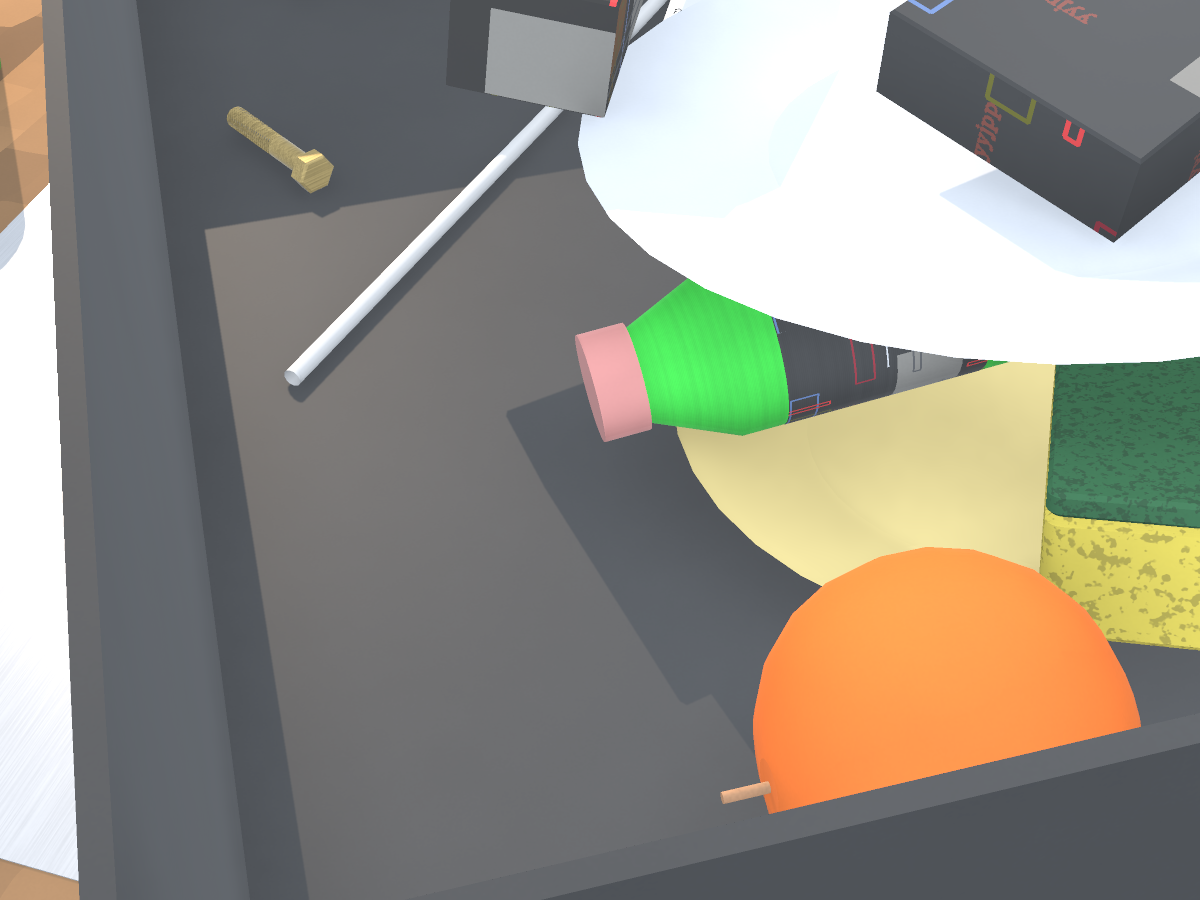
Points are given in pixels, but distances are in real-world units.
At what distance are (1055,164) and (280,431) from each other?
0.230 metres

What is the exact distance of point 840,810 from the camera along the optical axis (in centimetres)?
20.0

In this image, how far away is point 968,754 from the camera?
1.050ft

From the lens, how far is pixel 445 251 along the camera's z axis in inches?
22.23

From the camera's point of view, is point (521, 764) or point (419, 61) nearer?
point (521, 764)

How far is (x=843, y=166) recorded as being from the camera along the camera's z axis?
0.472 metres

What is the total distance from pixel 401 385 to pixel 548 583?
94mm

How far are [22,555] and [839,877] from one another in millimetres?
325

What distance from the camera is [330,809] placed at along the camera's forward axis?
403 millimetres

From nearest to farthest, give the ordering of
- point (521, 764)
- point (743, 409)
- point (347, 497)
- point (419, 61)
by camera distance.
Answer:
point (521, 764) < point (743, 409) < point (347, 497) < point (419, 61)

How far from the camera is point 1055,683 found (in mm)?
326

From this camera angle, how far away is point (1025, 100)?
0.424 meters

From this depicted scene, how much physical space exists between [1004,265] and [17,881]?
278 mm

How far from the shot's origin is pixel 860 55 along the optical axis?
526 millimetres

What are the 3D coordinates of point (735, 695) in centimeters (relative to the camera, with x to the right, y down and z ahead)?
(3.4, 6.1, 42.6)

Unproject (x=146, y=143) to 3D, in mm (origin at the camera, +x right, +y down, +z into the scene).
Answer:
(-150, -101, 565)

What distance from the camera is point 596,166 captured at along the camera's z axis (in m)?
0.460

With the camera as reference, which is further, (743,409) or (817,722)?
(743,409)

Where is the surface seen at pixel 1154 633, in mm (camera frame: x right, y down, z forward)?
(123, 41, 378)

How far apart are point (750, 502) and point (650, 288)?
0.386ft

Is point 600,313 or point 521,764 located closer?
point 521,764

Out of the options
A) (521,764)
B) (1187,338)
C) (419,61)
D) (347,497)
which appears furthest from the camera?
(419,61)

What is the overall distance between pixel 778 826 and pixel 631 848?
0.017 m
